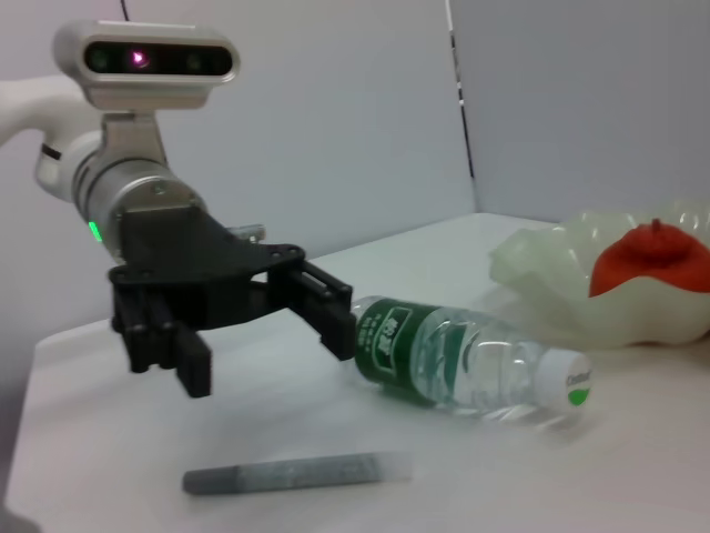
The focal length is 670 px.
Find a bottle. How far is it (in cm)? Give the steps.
Pixel: (459, 360)
Edge pixels: (459, 409), (478, 312)
Size in pixels = √((478 - 459)² + (409 - 312)²) = 99 px
Physical size ≈ 5.9 cm
Distance from the camera = focal length · physical size / size in pixels = 670 · 5.9 / 99 = 39.9 cm
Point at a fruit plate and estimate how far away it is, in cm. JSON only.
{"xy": [558, 297], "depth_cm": 43.9}
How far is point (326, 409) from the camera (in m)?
0.452
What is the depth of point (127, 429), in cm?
48.4
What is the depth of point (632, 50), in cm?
64.7
